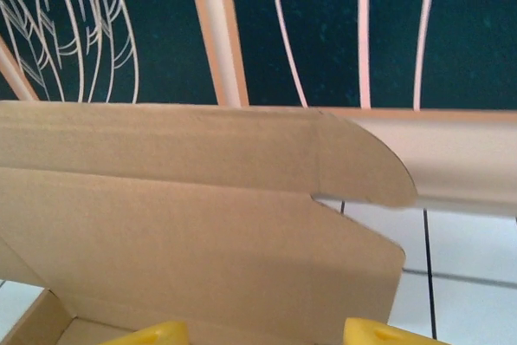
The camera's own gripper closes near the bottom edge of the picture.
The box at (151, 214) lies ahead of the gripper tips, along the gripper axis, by 11.4 centimetres.
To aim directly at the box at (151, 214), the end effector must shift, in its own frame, down.
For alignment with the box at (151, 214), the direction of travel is left.
